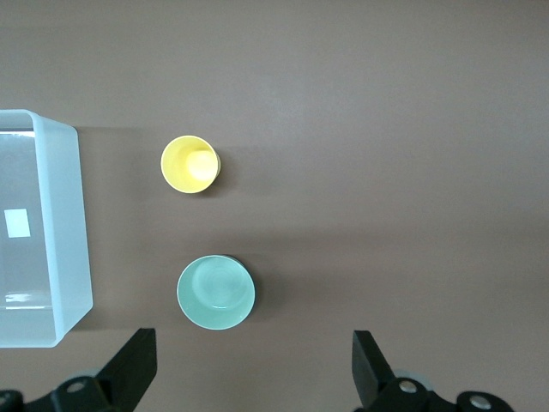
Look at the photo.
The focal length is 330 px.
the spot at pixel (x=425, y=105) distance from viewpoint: 20 inches
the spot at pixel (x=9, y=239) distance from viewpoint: 21 inches
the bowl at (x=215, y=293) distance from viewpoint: 22 inches
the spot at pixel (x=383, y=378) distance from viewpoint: 4 inches
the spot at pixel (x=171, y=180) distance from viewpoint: 19 inches
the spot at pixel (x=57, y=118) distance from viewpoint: 20 inches
